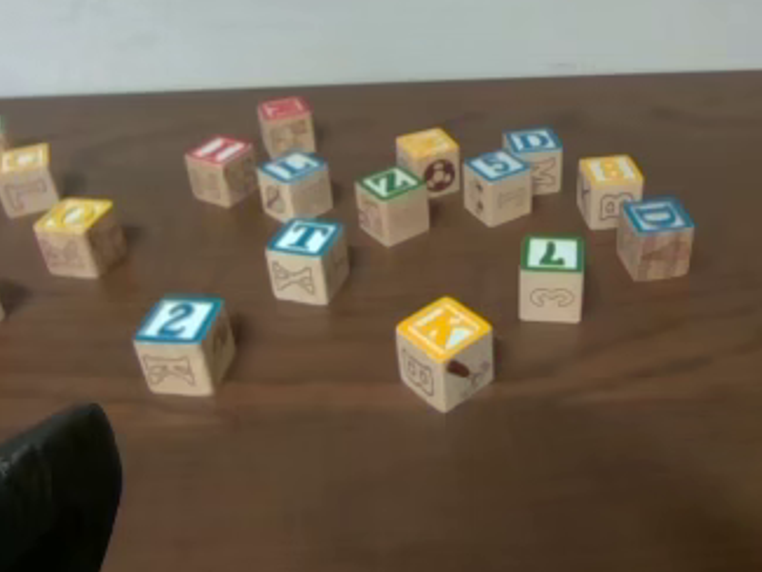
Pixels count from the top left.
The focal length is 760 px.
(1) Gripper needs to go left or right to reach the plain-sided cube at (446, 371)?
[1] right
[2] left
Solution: 2
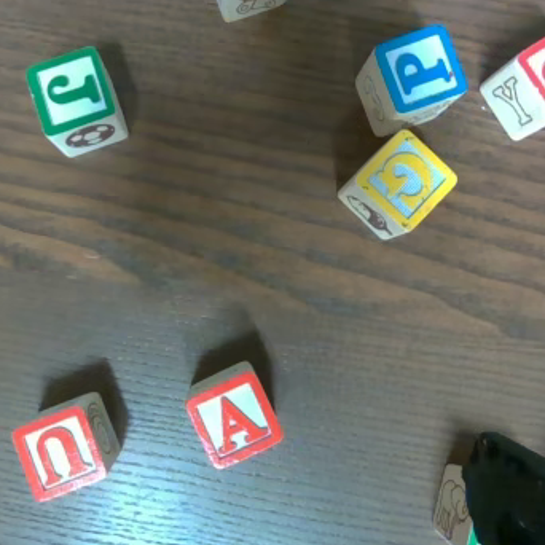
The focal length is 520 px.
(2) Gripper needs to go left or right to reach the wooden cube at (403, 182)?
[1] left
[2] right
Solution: 2
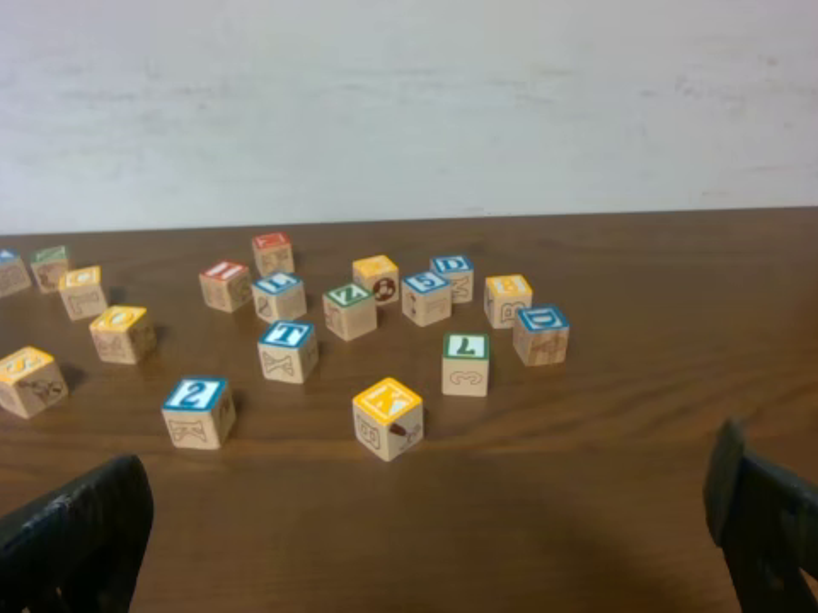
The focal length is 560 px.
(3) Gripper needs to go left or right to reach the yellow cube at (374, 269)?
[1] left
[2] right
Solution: 1
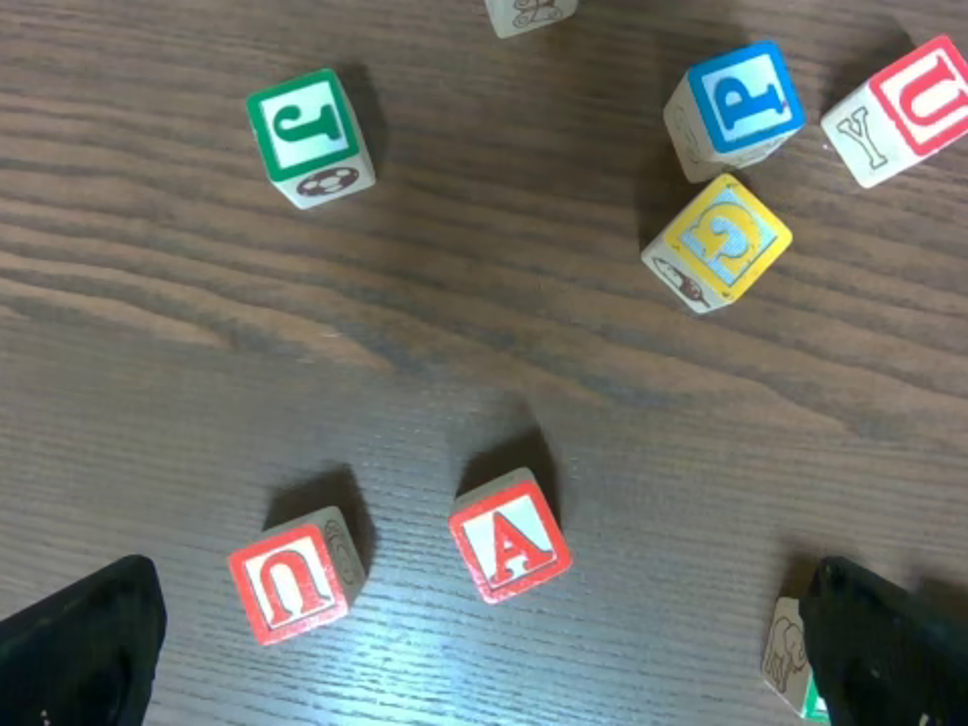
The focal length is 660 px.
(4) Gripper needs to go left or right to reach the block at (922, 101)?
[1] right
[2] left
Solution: 1
